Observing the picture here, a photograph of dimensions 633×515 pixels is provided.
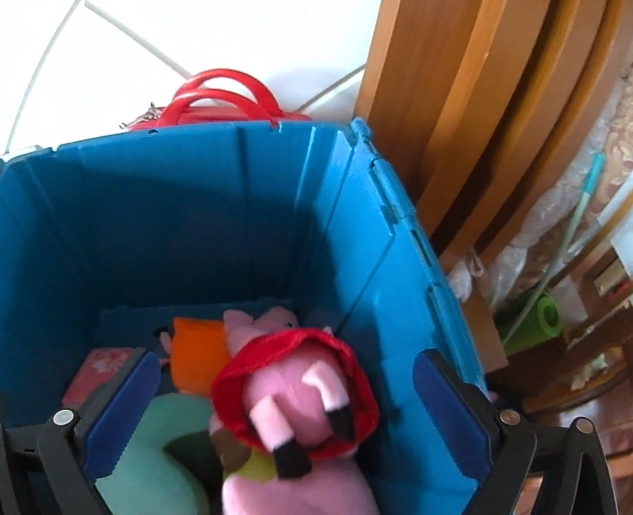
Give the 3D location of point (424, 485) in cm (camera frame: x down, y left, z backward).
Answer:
(15.3, -7.8, -15.8)

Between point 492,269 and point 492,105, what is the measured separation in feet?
1.821

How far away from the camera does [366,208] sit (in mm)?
256

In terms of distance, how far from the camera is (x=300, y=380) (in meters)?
0.201

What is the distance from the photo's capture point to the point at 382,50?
335mm

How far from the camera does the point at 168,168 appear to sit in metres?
0.269

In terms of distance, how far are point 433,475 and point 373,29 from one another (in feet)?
1.806

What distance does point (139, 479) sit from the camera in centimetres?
14.4

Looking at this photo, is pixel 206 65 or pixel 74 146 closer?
pixel 74 146

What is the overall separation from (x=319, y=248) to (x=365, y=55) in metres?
0.338

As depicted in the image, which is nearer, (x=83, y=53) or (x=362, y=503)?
(x=362, y=503)

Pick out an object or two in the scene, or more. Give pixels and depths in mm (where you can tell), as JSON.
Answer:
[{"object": "broom handle", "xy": [579, 214]}, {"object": "white tiled floor", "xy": [43, 44]}, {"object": "red-handled bag", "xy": [221, 91], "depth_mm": 302}]

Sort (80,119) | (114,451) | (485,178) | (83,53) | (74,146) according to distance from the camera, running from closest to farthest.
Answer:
(114,451)
(74,146)
(83,53)
(80,119)
(485,178)

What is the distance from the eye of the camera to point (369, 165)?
0.817 ft

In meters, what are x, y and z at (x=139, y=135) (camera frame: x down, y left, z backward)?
(-0.115, 0.162, -0.237)

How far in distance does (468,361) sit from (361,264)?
0.133 metres

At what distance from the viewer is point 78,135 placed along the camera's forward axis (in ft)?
1.337

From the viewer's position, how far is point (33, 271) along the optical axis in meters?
0.240
